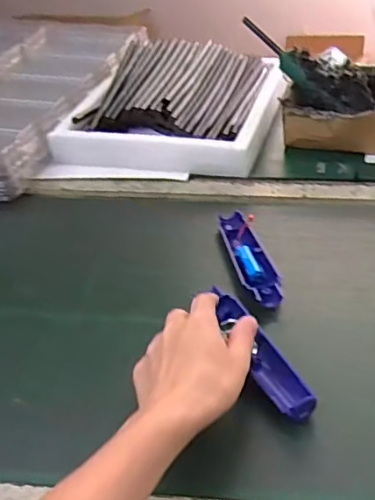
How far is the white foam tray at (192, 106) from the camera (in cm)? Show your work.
Edge pixels: (47, 134), (262, 150)
Actual span ≈ 34.5 cm
Span in pixels = sqrt((262 - 47)^2 + (150 - 134)^2) = 216 px
Focal length ≈ 570 px
Distance from the camera = focal length * actual span / span in pixels = 570 * 34.5 / 216 = 91.0 cm
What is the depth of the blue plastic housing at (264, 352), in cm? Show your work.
Edge pixels: (211, 289), (311, 415)
Actual span ≈ 14.4 cm
Span in pixels = sqrt((311 - 211)^2 + (415 - 289)^2) = 161 px
Distance from the camera = focal length * actual span / span in pixels = 570 * 14.4 / 161 = 51.0 cm
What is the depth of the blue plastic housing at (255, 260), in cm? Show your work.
Edge pixels: (226, 215), (274, 309)
Actual span ≈ 11.5 cm
Span in pixels = sqrt((274 - 226)^2 + (309 - 215)^2) = 106 px
Distance from the camera = focal length * actual span / span in pixels = 570 * 11.5 / 106 = 61.8 cm
